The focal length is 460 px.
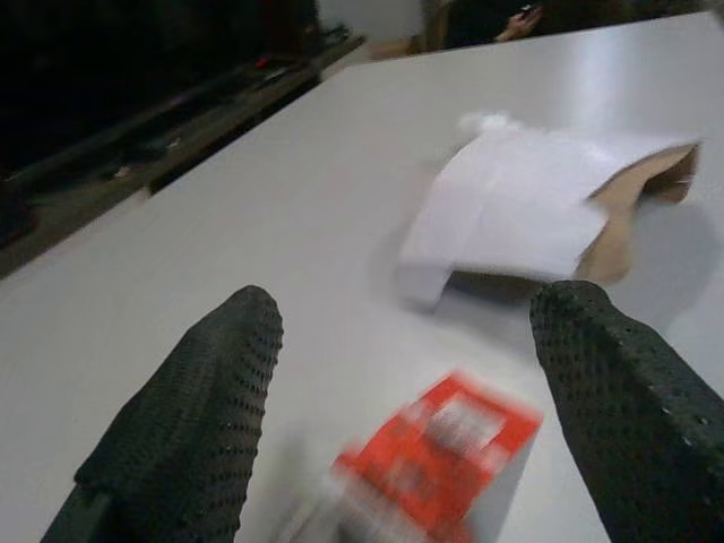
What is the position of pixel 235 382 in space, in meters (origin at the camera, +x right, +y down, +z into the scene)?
(-0.021, 0.018, 0.073)

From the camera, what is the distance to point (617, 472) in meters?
0.07

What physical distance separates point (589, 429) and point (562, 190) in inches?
9.15

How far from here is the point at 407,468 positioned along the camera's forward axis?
0.20 m

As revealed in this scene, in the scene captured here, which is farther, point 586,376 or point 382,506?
point 382,506

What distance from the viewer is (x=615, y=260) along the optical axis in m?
0.24

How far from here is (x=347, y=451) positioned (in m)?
0.21

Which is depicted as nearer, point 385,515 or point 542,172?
point 385,515

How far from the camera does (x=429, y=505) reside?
18.3 cm

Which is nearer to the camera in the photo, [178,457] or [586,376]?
[178,457]

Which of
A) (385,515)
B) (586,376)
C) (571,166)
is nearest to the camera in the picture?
(586,376)

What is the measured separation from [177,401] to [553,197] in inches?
10.42

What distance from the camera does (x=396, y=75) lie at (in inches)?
33.94

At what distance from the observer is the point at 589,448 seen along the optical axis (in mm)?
76

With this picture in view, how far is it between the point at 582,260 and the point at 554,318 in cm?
17.5

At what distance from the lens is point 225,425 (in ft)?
0.22

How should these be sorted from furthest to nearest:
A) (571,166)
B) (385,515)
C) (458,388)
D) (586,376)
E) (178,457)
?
(571,166), (458,388), (385,515), (586,376), (178,457)

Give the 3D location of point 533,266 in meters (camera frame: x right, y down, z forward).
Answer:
(0.092, -0.003, 0.255)

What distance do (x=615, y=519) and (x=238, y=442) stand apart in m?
0.06

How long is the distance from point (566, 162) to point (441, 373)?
166mm

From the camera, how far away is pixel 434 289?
0.987ft

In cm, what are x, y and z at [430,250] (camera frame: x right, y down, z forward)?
(4.3, -1.4, 30.7)

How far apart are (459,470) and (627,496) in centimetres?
13.5
